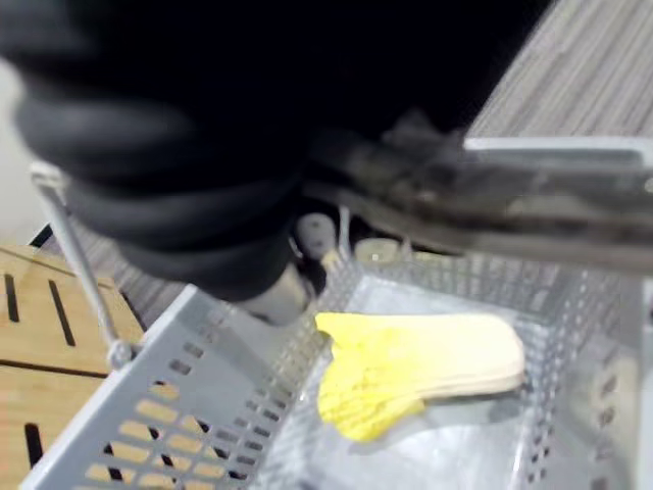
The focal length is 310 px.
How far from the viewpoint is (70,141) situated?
46 millimetres

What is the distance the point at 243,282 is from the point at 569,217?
7.0cm

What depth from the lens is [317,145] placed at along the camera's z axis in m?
0.065

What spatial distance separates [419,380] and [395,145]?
25.0cm

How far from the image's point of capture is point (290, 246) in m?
0.087

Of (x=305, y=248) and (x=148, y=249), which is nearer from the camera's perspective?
(x=148, y=249)

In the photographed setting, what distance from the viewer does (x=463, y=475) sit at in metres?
0.250

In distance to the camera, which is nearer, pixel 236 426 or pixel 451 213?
pixel 451 213

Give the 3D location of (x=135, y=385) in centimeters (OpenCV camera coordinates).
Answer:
(-11.7, 8.2, 19.7)

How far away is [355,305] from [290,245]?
28.0 cm

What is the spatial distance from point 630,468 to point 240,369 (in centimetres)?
23.7

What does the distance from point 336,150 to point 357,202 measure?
0.047 feet

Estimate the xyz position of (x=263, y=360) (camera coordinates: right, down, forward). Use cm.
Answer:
(-4.9, 9.4, 27.9)

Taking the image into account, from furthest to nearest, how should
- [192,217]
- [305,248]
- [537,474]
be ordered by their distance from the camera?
1. [537,474]
2. [305,248]
3. [192,217]

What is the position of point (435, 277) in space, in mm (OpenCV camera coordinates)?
(120, 21, 316)

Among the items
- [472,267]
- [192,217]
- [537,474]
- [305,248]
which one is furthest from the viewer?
[472,267]

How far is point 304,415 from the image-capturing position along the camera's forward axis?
0.312 metres

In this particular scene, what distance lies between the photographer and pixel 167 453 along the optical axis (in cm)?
22.1

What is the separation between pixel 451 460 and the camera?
0.257 m

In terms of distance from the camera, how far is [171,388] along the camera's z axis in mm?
221

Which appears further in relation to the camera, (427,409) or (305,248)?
(427,409)

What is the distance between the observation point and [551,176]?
6.1 centimetres

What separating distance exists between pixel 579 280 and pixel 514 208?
23.6cm
